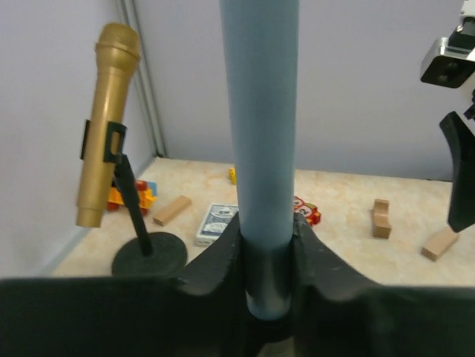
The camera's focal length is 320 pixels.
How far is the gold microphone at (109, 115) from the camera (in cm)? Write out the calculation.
Actual size: about 22.6 cm
Opposite edges: (97, 226), (120, 24)
Apparent size = sqrt((120 - 97)^2 + (226 - 24)^2) = 203 px
Distance from the camera = focal length * actual size / apparent size = 320 * 22.6 / 203 = 35.6 cm
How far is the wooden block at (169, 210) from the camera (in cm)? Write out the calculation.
Actual size: about 7.7 cm
Opposite edges: (156, 222), (187, 197)
Apparent size = sqrt((187 - 156)^2 + (222 - 197)^2) = 40 px
Distance from the camera = focal length * actual size / apparent size = 320 * 7.7 / 40 = 61.6 cm
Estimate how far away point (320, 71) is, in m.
0.654
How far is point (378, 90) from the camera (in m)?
0.656
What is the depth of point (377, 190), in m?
0.653
